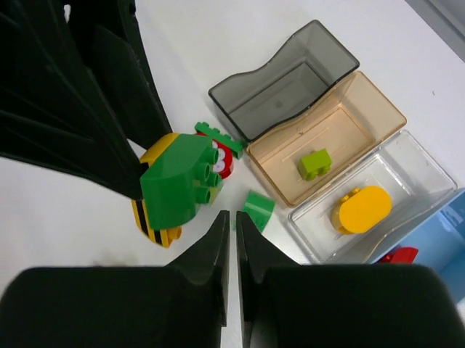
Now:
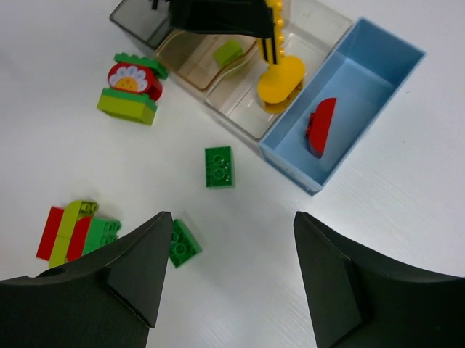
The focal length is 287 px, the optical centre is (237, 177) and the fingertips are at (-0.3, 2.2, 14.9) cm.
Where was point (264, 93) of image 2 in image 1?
[344, 218]
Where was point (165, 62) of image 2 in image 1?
[251, 153]
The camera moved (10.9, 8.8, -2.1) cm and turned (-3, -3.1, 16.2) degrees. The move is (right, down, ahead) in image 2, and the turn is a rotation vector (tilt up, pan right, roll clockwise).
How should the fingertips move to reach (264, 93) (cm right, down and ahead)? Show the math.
Match in image 1: (344, 218)
Lens distortion: small
With the camera's turn undone = (344, 218) rotated by (3, 3.1, -16.2) degrees = (367, 170)
Shift in x = 367 - 264 = 103 px
Pixels from centre = 367 - 237 = 130 px
Depth = (focal length * move right - pixels from centre * move ahead) / shift = (287 * 10.9 - 130 * (-2.1)) / 103 = (3128.3 - (-273)) / 103 = 3401.3 / 103 = 33.0 cm
Right of the camera: about 3.0 cm
Down from the camera: about -9.8 cm
From the fingertips = (right, down, depth) - fingertips = (3.0, -9.8, 33.0) - (-0.3, 2.2, 14.9) = (3.3, -12.0, 18.1) cm
Would the fingertips close on that exact spot? no
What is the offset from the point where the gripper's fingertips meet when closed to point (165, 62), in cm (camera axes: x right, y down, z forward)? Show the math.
Match in image 1: (251, 153)
Lens distortion: small
With the camera's turn undone = (251, 153) rotated by (3, 3.1, -16.2) degrees = (257, 133)
Shift in x = 257 - 165 = 92 px
Pixels from centre = 257 - 237 = 20 px
Depth = (focal length * move right - pixels from centre * move ahead) / shift = (287 * 10.9 - 20 * (-2.1)) / 92 = (3128.3 - (-42)) / 92 = 3170.3 / 92 = 34.5 cm
Right of the camera: about -8.8 cm
Down from the camera: about -14.0 cm
From the fingertips = (right, down, depth) - fingertips = (-8.8, -14.0, 34.5) - (-0.3, 2.2, 14.9) = (-8.5, -16.2, 19.6) cm
Would the fingertips close on that exact spot? no
